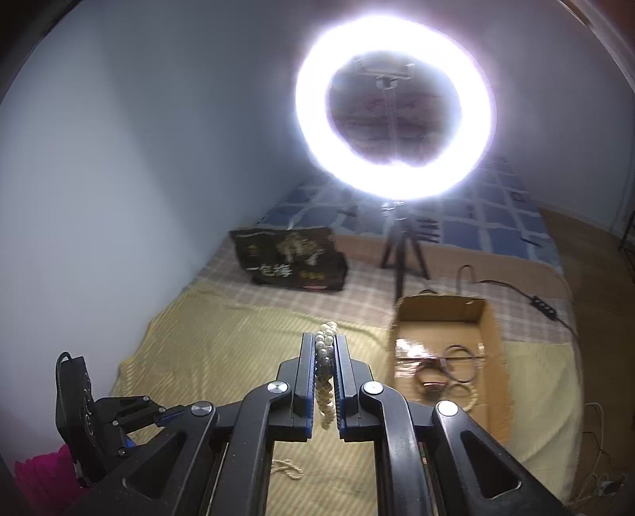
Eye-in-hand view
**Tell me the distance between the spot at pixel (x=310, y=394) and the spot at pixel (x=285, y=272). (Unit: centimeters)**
roughly 45.1 centimeters

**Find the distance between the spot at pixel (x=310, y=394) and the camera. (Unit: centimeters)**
roughly 7.5 centimeters

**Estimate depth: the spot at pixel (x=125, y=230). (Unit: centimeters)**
roughly 43.2 centimeters

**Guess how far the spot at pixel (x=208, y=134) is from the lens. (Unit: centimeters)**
roughly 57.2 centimeters

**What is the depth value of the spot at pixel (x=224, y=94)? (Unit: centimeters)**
roughly 56.3 centimeters

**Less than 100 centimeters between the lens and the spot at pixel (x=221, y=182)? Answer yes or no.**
yes

